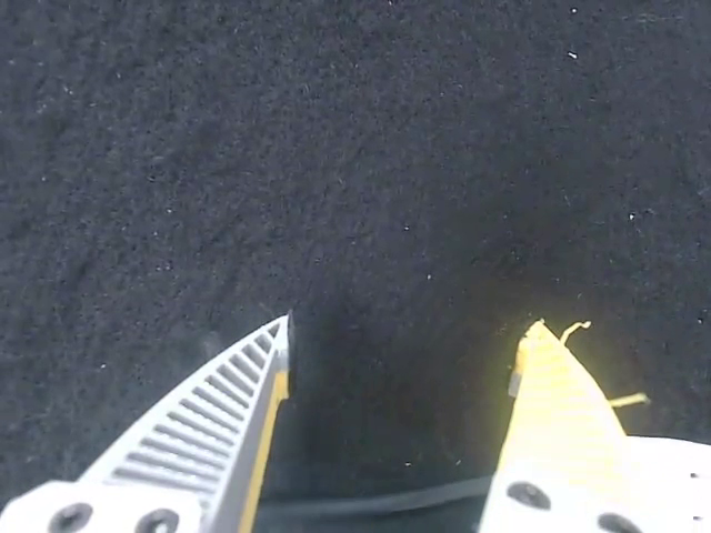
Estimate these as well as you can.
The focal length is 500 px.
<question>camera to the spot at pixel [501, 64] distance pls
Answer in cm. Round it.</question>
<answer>19</answer>
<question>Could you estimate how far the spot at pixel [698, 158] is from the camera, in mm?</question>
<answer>202</answer>
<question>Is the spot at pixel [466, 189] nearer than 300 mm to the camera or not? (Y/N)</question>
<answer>Y</answer>
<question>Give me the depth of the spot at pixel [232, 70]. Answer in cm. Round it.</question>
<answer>17</answer>
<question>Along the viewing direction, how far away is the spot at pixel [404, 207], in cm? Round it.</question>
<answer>17</answer>
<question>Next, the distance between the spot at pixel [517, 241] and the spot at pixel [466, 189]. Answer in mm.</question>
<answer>26</answer>
